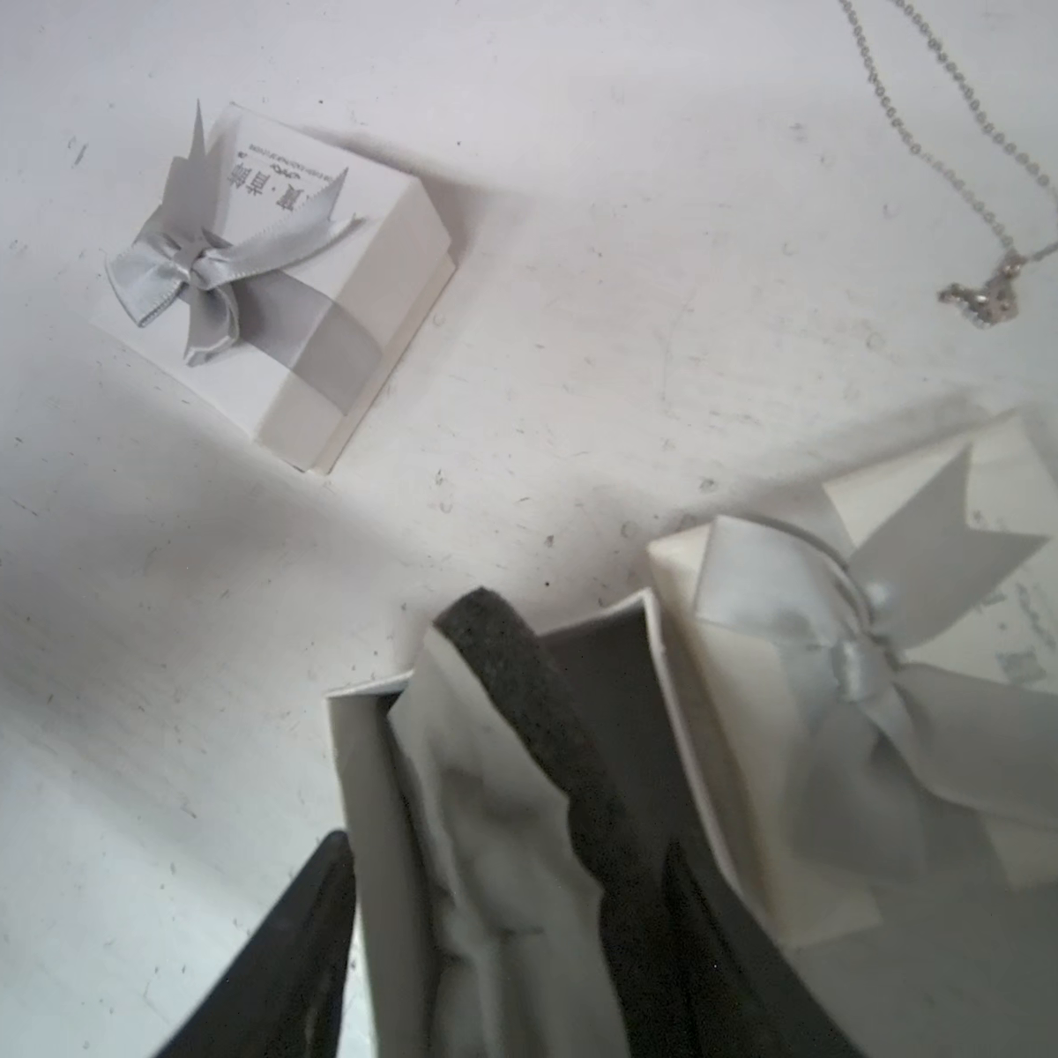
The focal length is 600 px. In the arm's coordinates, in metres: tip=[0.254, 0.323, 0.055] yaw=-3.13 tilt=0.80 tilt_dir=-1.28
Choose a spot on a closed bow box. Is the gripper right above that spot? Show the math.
Closed bow box: at (288, 274)
Where the gripper would land: (565, 818)
Gap right in the image ≈ -0.060 m
Gap up in the image ≈ 0.120 m
Image right, in the arm's axes = (cos(yaw), sin(yaw)) = (cos(-3.13), sin(-3.13)) = (-1.000, -0.012)
Image up, in the arm's axes = (-sin(yaw), cos(yaw)) = (0.012, -1.000)
Move = gap right · image right + gap up · image up = -0.060 · (-1.000, -0.012) + 0.120 · (0.012, -1.000) = (0.061, -0.119) m
Goal = tip + move = (0.254, 0.323) + (0.061, -0.119) = (0.315, 0.204) m
Length of the move = √(0.061² + (-0.119)²) = 0.134 m
Lined up (within 0.02 m)? 0.134 ≥ 0.02, so no
